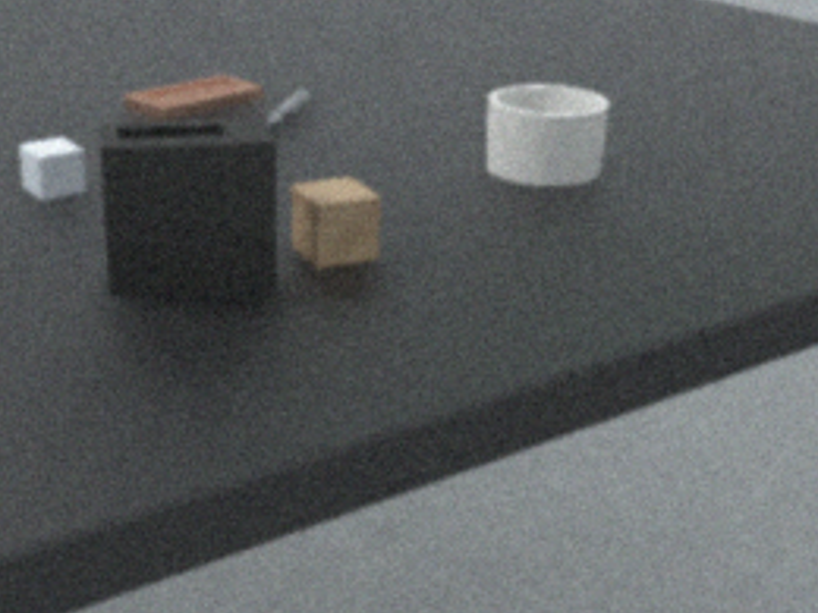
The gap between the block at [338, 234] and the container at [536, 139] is 12.8 centimetres.
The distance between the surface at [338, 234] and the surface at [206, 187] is 7.2 centimetres.
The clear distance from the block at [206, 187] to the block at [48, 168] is 9.8 centimetres.
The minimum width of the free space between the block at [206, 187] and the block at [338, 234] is 1.5 centimetres.
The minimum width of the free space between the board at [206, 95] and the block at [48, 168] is 12.9 centimetres.
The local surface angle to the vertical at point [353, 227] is 0°.
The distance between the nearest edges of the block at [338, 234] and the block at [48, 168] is 13.5 centimetres.
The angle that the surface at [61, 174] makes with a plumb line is 0°.
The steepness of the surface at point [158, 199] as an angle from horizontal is 90°.
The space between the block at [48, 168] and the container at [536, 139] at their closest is 22.4 centimetres.
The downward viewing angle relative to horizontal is 24°.
